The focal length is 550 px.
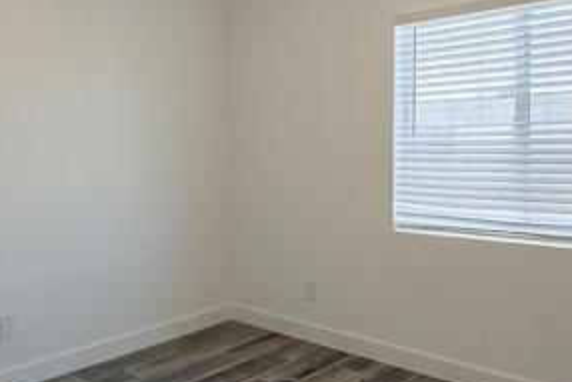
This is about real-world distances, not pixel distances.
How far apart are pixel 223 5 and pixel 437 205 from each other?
2081mm

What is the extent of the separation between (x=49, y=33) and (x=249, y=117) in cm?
156

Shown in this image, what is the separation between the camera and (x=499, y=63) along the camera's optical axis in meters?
3.04

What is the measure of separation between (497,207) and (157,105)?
6.88 ft

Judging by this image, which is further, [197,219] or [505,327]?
[197,219]

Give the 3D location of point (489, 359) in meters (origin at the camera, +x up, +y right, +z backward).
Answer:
(-0.86, 1.02, -3.11)

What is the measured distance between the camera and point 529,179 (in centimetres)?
299

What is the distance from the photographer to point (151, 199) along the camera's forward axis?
3552 millimetres

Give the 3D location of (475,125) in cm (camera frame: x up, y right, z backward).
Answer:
(36, 98, -315)

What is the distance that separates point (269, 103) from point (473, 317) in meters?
1.84

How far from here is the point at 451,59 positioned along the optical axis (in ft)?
10.5

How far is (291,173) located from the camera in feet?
12.5

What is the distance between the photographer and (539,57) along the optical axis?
292 cm

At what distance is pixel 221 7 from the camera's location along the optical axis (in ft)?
13.1

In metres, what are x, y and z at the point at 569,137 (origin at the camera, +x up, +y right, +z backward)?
(0.27, 1.31, -2.86)

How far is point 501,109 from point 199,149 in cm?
192

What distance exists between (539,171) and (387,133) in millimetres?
807

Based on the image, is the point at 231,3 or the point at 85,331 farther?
the point at 231,3

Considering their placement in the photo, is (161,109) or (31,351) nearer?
(31,351)

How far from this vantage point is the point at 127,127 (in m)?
3.37

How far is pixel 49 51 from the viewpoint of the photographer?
2.91 metres
